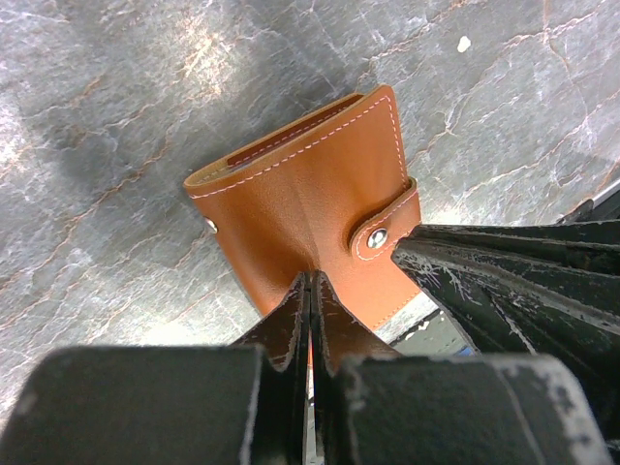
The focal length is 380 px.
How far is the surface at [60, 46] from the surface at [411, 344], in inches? 8.9in
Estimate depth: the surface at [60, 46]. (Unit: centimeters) 9.5cm
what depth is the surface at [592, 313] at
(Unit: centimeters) 8.9cm
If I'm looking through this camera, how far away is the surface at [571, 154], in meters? 0.243m
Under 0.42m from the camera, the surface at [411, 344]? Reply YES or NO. YES
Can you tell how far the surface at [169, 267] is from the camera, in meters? 0.136m
